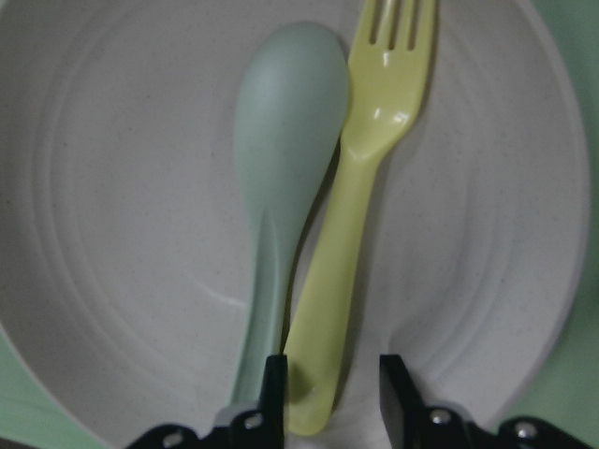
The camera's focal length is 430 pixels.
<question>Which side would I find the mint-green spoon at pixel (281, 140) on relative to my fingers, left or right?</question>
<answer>left</answer>
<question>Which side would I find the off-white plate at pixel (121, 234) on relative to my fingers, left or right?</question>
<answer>left</answer>
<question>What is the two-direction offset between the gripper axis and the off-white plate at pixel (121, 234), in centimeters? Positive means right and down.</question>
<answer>[-8.1, -5.4]</answer>
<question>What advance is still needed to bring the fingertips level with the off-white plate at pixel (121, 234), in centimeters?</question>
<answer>1.0</answer>
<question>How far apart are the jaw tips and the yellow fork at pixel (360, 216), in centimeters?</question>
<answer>6.4</answer>
